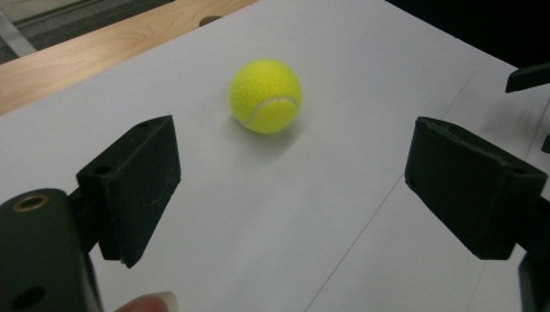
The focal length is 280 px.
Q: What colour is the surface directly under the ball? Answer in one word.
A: White
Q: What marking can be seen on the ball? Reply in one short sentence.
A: A pale curved seam line runs across it.
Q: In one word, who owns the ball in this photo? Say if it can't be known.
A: Unknown
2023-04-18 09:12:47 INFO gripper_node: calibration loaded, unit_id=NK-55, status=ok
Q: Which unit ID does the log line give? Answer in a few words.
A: Unit ID NK-55
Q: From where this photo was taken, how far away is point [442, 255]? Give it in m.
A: about 0.231 meters
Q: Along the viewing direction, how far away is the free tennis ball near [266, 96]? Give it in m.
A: about 0.229 meters
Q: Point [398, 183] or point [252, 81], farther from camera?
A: point [398, 183]
